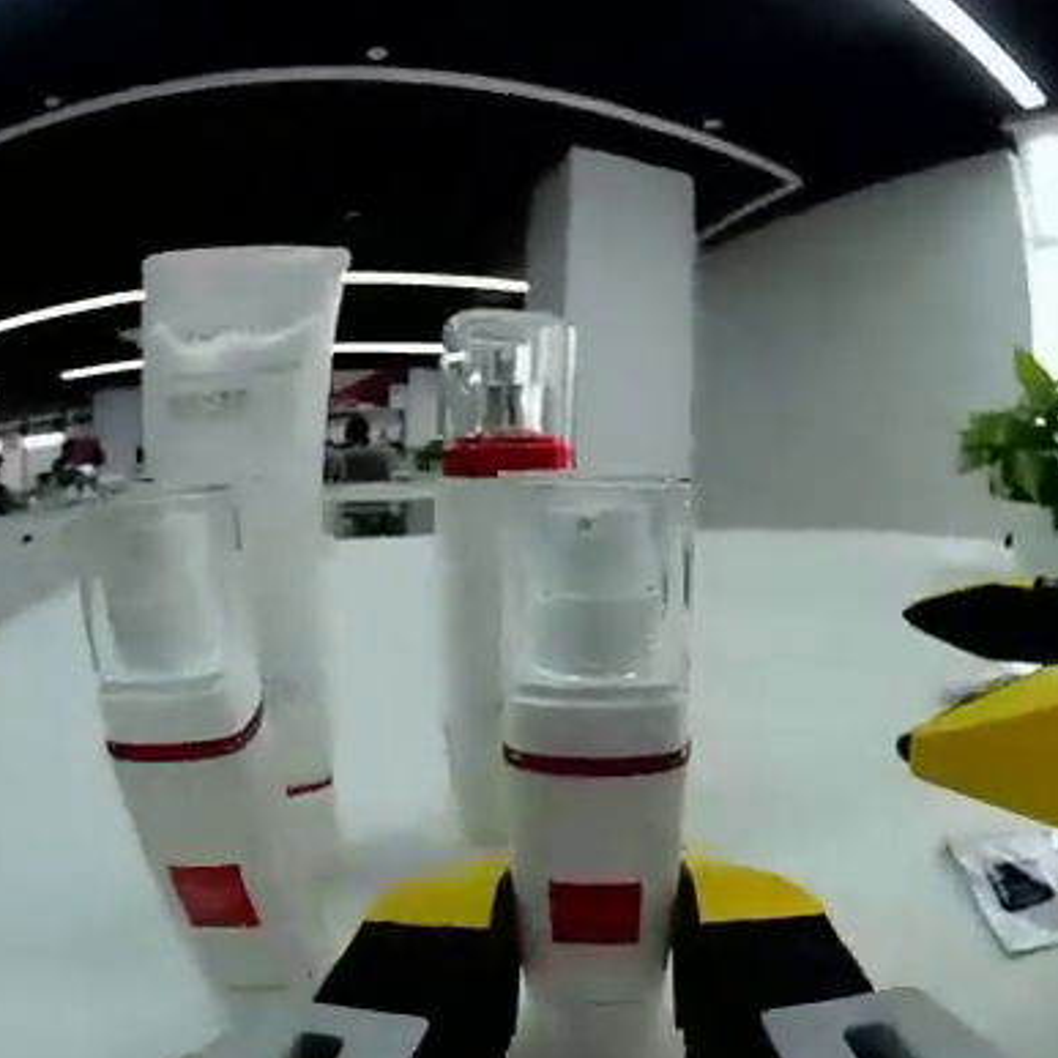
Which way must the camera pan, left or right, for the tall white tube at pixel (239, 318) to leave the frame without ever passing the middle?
right
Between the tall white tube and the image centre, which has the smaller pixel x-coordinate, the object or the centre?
the object
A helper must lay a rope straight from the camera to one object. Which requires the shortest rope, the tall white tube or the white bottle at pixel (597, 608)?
the white bottle
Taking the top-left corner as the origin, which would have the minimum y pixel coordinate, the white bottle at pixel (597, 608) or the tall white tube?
the tall white tube
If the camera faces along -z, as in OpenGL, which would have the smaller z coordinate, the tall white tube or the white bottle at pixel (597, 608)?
the tall white tube
